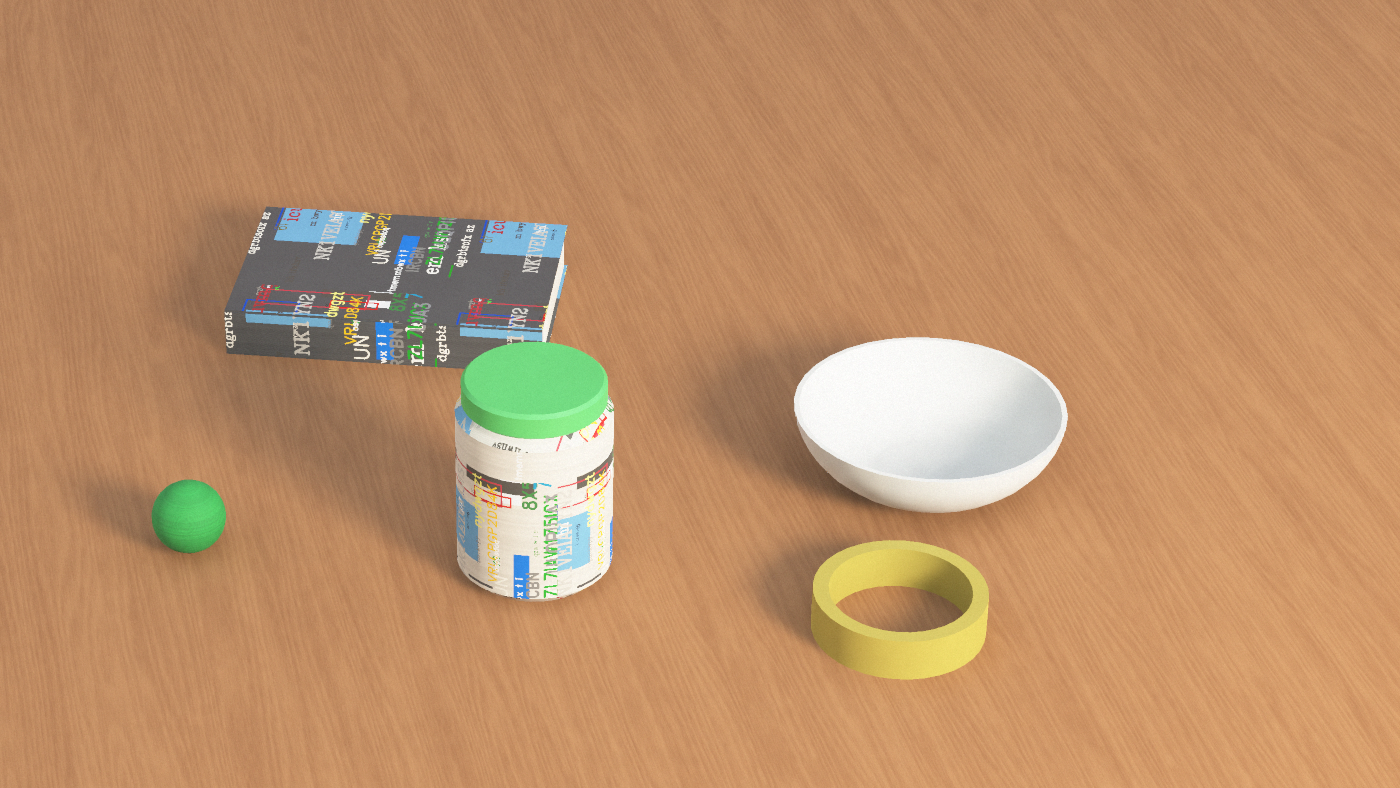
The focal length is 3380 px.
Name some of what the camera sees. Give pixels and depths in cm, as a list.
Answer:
- bowl (929, 422): 195.0 cm
- jar (534, 471): 175.0 cm

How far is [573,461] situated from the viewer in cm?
175.4

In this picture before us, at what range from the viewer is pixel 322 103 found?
7.512ft

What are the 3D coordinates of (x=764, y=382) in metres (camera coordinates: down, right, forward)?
(-0.007, 0.038, 1.997)

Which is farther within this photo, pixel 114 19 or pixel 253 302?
pixel 114 19

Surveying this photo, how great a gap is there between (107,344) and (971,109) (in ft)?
2.077

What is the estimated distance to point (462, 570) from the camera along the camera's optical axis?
1813 millimetres

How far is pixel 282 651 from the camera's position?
1758mm

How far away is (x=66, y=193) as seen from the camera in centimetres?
217.3

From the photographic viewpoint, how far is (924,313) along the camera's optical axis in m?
2.070

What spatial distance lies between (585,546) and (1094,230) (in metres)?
0.523

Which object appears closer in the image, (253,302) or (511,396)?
(511,396)

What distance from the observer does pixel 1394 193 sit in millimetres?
2217

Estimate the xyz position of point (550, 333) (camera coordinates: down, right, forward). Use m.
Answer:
(-0.036, -0.090, 2.037)

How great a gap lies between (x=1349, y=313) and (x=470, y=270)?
0.540m

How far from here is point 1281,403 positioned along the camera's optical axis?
1991 mm

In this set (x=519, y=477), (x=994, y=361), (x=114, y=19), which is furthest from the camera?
(x=114, y=19)

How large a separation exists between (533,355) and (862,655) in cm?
23.5
